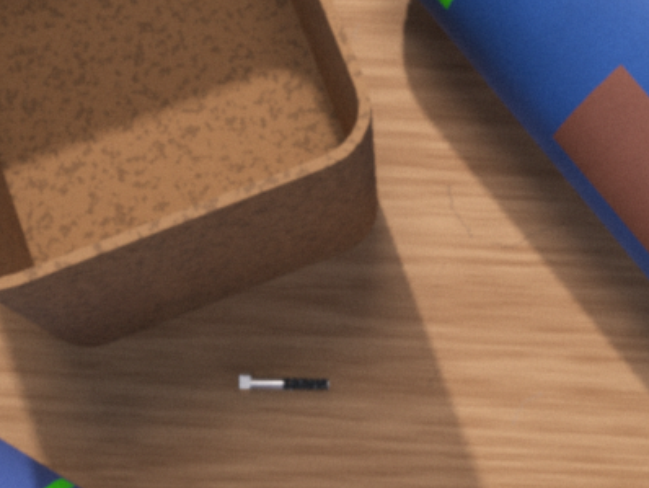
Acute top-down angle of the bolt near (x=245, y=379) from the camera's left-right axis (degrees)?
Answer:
1
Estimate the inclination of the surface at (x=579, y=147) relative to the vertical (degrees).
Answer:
21
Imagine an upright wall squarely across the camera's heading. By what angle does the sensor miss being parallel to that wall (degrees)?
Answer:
79
